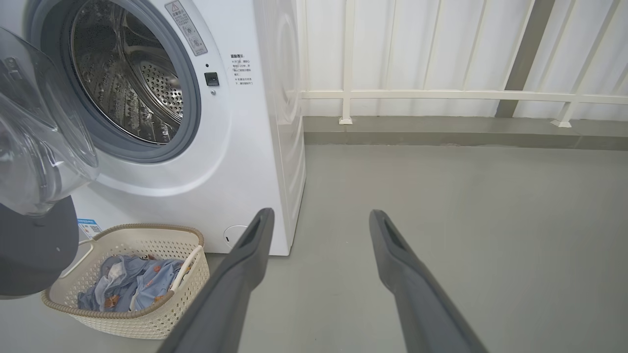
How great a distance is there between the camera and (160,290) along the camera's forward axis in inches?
20.59

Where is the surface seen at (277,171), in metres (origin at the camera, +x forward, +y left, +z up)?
(0.508, 0.073, 0.006)

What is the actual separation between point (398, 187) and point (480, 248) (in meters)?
0.34

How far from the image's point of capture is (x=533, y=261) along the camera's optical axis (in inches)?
24.23

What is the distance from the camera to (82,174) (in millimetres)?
346

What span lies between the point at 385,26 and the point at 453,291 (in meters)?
1.13

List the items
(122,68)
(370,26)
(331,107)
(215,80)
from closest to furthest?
(215,80), (122,68), (370,26), (331,107)

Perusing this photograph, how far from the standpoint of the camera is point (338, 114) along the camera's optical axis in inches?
53.87

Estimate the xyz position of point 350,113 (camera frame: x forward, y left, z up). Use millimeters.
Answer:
(1291, -192, 319)

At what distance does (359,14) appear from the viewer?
112.5cm

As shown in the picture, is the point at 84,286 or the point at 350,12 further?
the point at 350,12

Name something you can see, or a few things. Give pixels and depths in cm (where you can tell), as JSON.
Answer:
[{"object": "clothes", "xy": [138, 281], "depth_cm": 55.7}, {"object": "basket", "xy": [147, 323], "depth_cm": 42.8}, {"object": "door", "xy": [29, 250]}]

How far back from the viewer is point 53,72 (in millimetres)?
352

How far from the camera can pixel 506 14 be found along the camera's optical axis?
1.06 meters

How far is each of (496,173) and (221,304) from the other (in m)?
1.19

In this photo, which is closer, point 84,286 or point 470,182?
point 84,286

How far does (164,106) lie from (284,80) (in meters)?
0.36

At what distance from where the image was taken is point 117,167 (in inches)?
21.27
